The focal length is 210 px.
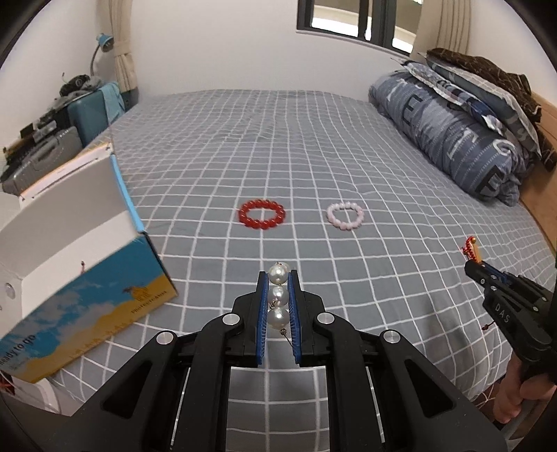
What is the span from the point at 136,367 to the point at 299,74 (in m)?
1.291

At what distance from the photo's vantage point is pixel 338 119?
0.842m

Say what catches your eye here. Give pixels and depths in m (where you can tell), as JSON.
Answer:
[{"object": "bed", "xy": [313, 139], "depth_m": 0.673}, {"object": "pearl strand", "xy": [279, 296]}, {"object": "open box", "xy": [84, 278]}]

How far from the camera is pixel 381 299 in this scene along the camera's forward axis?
254 millimetres

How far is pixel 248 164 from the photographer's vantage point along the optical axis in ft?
1.655

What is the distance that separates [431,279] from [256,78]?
1205mm

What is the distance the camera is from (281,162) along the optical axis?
523mm

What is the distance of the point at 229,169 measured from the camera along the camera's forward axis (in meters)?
0.481

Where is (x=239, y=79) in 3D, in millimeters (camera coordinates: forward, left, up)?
(972, 207, 829)

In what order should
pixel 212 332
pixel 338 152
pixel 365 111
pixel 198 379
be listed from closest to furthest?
1. pixel 198 379
2. pixel 212 332
3. pixel 338 152
4. pixel 365 111

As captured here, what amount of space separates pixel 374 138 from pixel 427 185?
1.127ft

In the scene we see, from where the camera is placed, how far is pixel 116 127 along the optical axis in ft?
2.423

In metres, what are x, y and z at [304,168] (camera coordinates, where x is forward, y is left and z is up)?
(0.505, -0.067, 0.147)

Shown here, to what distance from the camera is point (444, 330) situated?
0.683 ft

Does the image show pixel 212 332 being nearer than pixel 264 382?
Yes

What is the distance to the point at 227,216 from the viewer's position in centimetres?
35.3

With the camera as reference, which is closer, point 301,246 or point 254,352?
point 254,352

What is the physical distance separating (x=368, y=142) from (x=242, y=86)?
0.775 metres
